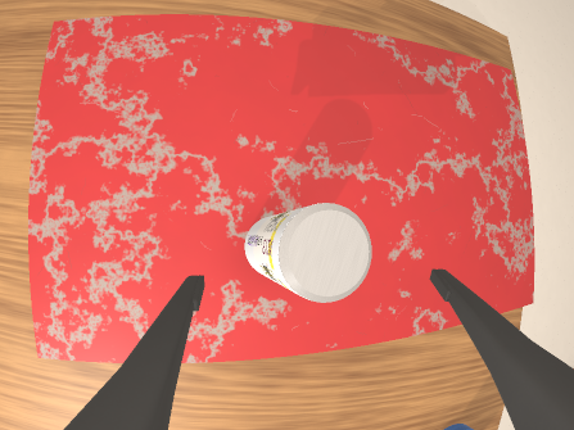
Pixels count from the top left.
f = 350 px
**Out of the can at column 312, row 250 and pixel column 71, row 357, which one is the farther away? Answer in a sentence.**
Measured from the camera, the farther of the can at column 312, row 250 and pixel column 71, row 357 is pixel column 71, row 357.

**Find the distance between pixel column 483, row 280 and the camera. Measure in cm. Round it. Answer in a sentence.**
The range from the camera to pixel column 483, row 280 is 37 cm.

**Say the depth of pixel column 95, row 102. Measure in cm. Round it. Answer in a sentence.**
Relative to the camera, pixel column 95, row 102 sits at a depth of 27 cm.

